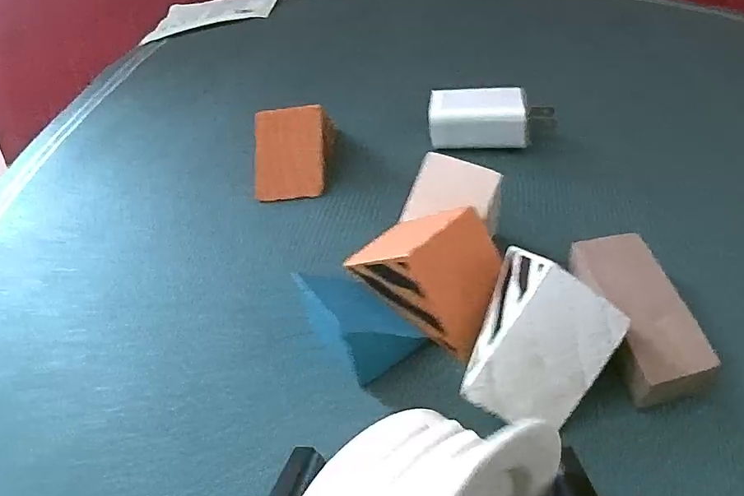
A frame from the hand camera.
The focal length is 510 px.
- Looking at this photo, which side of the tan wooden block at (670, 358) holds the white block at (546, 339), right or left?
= left
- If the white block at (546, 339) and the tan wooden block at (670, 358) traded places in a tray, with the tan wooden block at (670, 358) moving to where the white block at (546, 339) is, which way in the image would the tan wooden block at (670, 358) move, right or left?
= left
